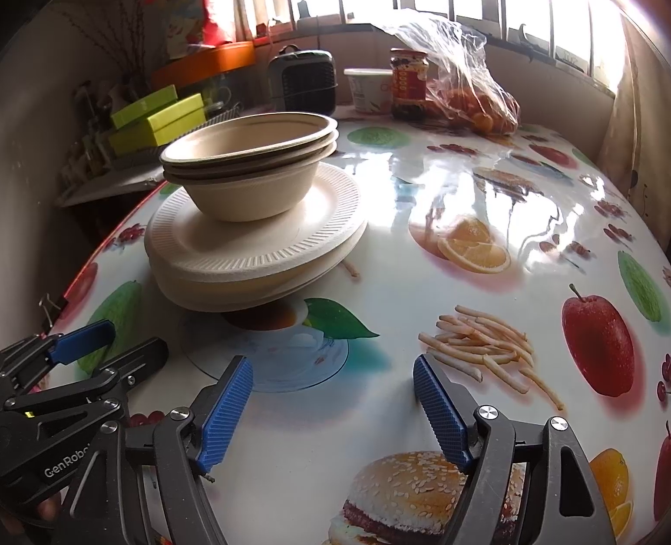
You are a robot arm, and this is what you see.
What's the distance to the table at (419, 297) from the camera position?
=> 15 centimetres
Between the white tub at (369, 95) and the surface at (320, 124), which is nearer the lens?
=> the surface at (320, 124)
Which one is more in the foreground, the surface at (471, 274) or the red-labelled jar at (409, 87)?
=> the surface at (471, 274)
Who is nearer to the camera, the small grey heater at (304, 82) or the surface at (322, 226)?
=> the surface at (322, 226)
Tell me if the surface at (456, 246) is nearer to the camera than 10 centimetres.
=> nope
